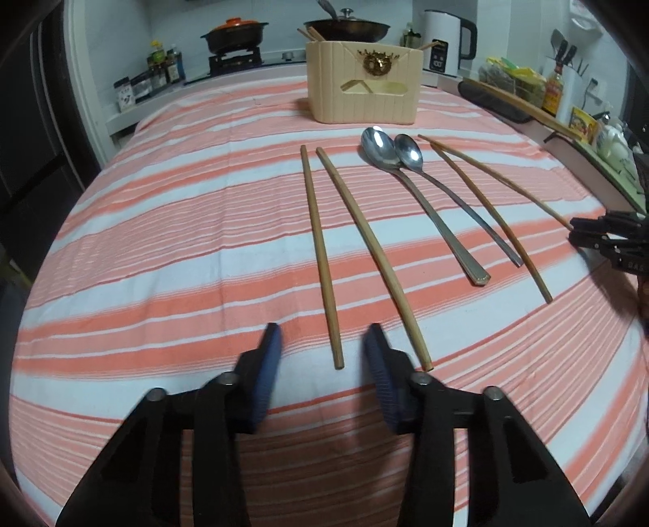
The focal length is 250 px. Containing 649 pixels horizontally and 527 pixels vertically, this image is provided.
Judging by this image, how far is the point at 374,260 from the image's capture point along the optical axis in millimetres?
156

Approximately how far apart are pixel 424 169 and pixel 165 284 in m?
0.256

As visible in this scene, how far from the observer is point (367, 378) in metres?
0.110

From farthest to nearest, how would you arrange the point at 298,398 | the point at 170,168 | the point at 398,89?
the point at 398,89, the point at 170,168, the point at 298,398

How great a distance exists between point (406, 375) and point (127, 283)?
19.0 centimetres

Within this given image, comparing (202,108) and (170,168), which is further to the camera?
(202,108)

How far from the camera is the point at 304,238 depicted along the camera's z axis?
16.9 centimetres

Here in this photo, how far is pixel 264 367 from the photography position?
0.292 ft

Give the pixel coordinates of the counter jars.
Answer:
[162, 69]

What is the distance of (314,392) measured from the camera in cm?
10.7

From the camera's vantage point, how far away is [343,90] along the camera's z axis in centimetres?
27.5

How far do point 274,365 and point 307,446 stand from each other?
0.041 metres

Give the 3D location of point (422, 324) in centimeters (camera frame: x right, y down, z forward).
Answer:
(5.5, 3.1, 12.8)

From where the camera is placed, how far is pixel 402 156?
225mm

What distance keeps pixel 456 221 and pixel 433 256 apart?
0.050 m

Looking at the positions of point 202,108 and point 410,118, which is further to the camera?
point 202,108

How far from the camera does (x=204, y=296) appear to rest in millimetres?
140

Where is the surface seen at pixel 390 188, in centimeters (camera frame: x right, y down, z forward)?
(6.0, -7.0, 20.7)
